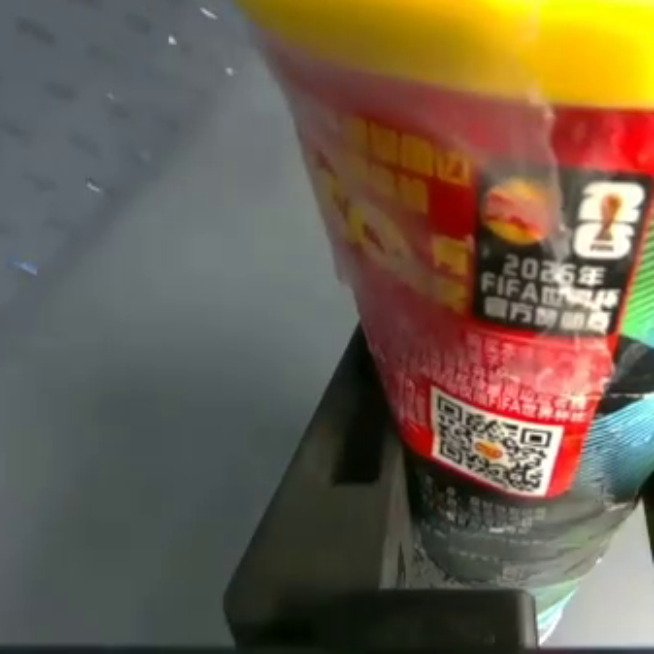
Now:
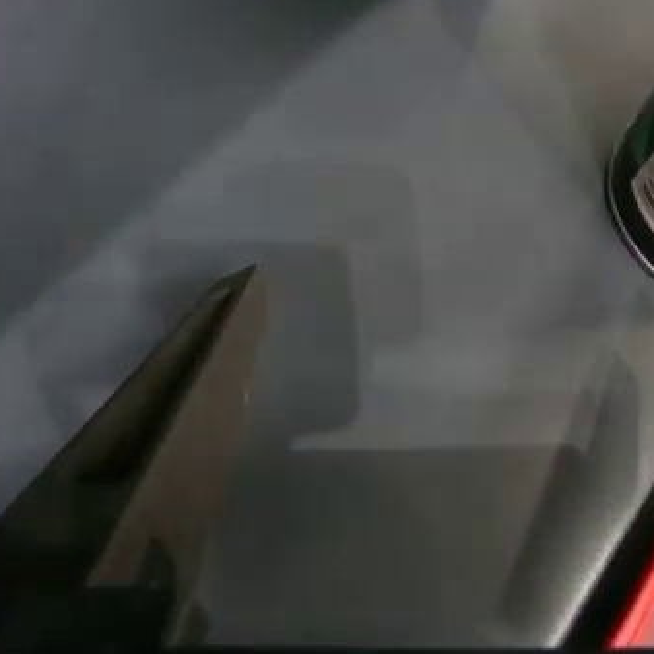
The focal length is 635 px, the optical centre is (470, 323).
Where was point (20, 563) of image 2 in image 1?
on the gripper
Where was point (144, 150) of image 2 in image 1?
out of view
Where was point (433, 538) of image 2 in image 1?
out of view
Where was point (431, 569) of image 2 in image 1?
out of view
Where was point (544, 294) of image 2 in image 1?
out of view
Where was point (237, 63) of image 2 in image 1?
out of view
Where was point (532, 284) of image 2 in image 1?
out of view
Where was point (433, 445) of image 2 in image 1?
out of view
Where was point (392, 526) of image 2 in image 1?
out of view
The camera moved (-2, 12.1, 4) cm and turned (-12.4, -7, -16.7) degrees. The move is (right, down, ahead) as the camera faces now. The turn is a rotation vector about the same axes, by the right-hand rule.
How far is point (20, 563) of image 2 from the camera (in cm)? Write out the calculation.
Same point in image 1: it moves with the camera, so can't triangulate
Estimated depth ≈ 6.6 cm
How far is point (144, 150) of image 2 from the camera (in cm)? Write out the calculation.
Same point in image 1: out of view, so can't triangulate
Estimated depth ≈ 15.0 cm
